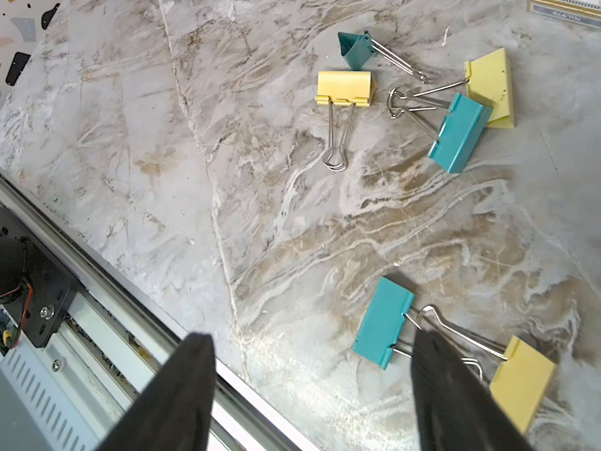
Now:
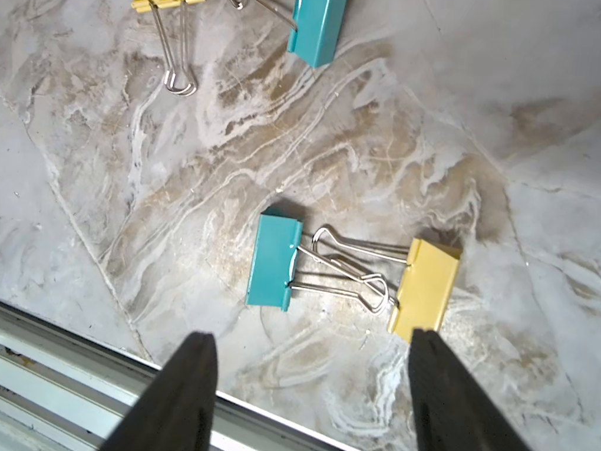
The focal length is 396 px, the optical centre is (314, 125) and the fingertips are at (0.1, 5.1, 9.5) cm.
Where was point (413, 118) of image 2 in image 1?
[525, 234]
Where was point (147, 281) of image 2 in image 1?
[266, 311]
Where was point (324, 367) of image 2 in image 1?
[406, 440]
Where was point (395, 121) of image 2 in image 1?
[507, 233]
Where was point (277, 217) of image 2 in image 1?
[394, 284]
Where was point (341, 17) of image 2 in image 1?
[475, 142]
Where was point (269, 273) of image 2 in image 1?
[375, 333]
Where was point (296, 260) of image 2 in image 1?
[402, 328]
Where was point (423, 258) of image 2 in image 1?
[519, 357]
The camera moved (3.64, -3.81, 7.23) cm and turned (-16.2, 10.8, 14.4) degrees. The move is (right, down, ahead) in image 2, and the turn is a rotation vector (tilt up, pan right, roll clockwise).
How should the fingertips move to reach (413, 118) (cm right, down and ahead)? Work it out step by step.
Match in image 1: (525, 234)
Lens distortion: small, but non-square pixels can throw off triangulation
Depth ≈ 22.0 cm
Right of the camera = (x - centre x) * depth / focal length = (413 - 314) * 22.0 / 396 = 5.5 cm
Down from the camera = (y - centre y) * depth / focal length = (118 - 125) * 22.0 / 396 = -0.4 cm
Offset = (right, down, depth) - fingertips = (5.5, -0.4, 22.0) - (0.1, 5.1, 9.5) = (5.4, -5.5, 12.5) cm
Is that point where the fingertips would close? no
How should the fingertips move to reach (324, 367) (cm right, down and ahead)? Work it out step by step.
Match in image 1: (406, 440)
Lens distortion: small
Without the rotation = (406, 440) rotated by (16.2, -10.8, -14.4) degrees = (371, 264)
Parallax in y = 264 - 367 = -103 px
Pixels from centre = 264 - 125 = 139 px
Depth = (focal length * move down - pixels from centre * move ahead) / parallax = (396 * (-3.81) - 139 * 7.23) / (-103) = (-1508.76 - 1004.97) / (-103) = -2513.73 / (-103) = 24.4 cm
Right of the camera ≈ 0.6 cm
Down from the camera ≈ 13.9 cm
Offset = (right, down, depth) - fingertips = (0.6, 13.9, 24.4) - (0.1, 5.1, 9.5) = (0.5, 8.8, 14.9) cm
Is that point where the fingertips would close? no
